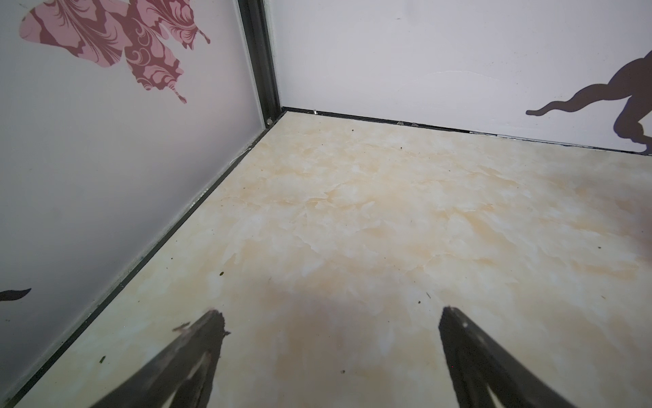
Along the camera's viewing axis, how much farther is pixel (x=554, y=123) than pixel (x=523, y=215)? A rough figure will do. Tell me briefly.
=> 12 centimeters more distance.
Say which is more distant from the camera: pixel (x=334, y=146) or pixel (x=166, y=125). Tell me briefly.
=> Pixel (x=334, y=146) is more distant.
Identify whichever of pixel (x=547, y=171) and pixel (x=454, y=296) lies farther from the camera. Tell me briefly.
=> The more distant is pixel (x=547, y=171).
